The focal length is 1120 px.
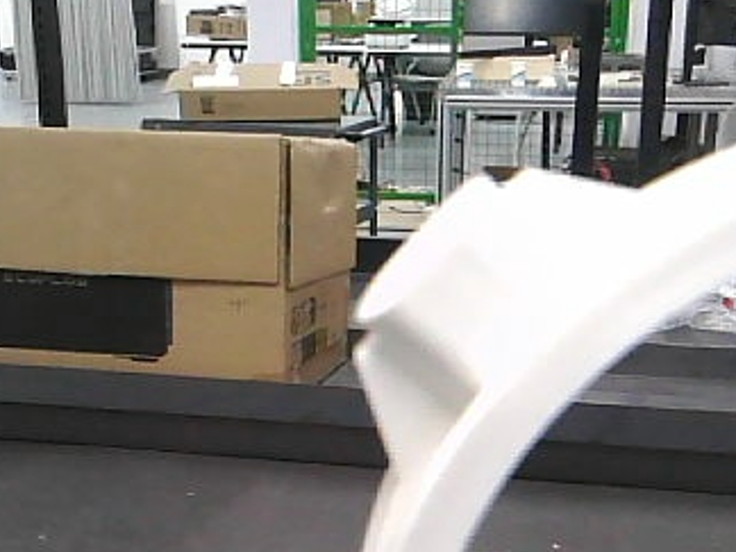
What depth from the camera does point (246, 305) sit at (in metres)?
1.03

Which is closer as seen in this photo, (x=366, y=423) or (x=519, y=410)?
(x=519, y=410)

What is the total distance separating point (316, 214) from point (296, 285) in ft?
0.29

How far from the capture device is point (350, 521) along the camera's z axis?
0.91m

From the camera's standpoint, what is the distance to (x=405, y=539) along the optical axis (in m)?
0.08

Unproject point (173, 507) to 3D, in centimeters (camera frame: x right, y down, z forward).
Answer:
(-16.5, 19.7, 94.7)

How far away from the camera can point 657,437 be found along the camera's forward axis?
3.125ft

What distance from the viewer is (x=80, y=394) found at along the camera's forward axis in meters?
1.06

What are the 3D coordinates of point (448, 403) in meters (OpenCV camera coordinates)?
(0.006, 0.010, 0.085)

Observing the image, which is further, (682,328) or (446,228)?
(682,328)

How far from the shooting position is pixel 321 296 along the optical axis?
1.13 metres

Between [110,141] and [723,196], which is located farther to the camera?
[110,141]

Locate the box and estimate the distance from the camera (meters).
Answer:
[67,248], 1.059 meters

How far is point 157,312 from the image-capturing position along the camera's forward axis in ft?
3.45

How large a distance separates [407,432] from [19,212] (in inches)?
40.45

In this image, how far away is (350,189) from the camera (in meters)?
1.16

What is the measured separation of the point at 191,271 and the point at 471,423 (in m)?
0.97
